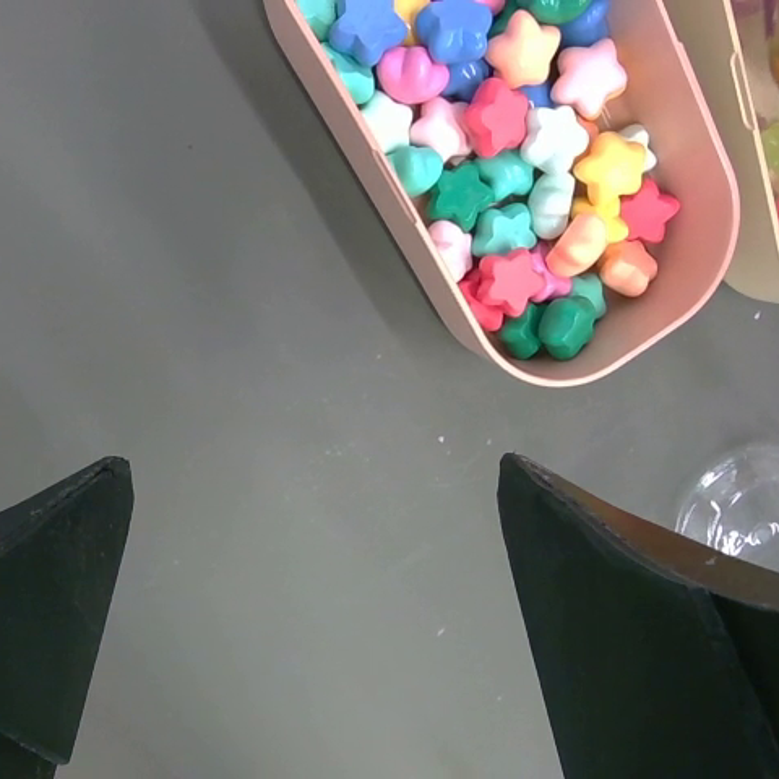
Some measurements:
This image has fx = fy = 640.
The gripper needs to line up with the pink tray at (662, 98); what side-to-side move does that take?

Roughly 11.7 cm to the right for the pink tray at (662, 98).

Teleop check — nudging the hand 32 cm forward, would it still be short of the pink tray at (662, 98)? Write 1 for yes and 0 for no.

0

